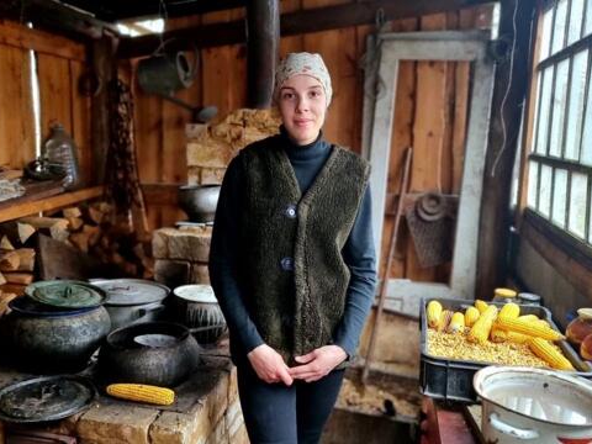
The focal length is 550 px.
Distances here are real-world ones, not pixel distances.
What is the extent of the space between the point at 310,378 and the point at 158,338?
898mm

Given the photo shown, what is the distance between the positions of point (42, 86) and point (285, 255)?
3149 mm

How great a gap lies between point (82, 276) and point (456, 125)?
2.93m

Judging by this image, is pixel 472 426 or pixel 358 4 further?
pixel 358 4

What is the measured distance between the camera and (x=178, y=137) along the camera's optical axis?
4.70m

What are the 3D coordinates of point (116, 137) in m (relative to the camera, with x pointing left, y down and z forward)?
(1.52, -0.72, 4.64)

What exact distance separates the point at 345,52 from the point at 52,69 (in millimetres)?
2231

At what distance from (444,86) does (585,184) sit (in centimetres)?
166

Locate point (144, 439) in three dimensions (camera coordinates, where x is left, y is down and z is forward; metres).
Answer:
(0.53, 0.76, 1.93)

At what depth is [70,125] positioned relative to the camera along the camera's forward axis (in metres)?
4.41

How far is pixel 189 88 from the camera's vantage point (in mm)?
4611

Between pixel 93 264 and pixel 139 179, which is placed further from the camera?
pixel 139 179

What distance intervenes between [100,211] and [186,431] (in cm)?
286

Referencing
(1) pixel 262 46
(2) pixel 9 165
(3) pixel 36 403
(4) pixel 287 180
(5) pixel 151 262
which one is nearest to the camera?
(4) pixel 287 180

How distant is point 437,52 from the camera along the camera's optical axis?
4.05 metres

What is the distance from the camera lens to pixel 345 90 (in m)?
4.32

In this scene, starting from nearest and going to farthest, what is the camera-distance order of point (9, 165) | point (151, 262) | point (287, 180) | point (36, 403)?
point (287, 180), point (36, 403), point (9, 165), point (151, 262)

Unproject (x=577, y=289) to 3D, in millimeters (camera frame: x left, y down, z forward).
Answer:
(-1322, 316, 2651)

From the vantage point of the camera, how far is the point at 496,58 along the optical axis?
3.95 metres

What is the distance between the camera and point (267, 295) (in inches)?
67.5

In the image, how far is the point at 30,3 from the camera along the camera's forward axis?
138 inches

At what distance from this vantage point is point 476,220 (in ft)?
13.7

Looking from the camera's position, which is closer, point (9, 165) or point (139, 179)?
point (9, 165)
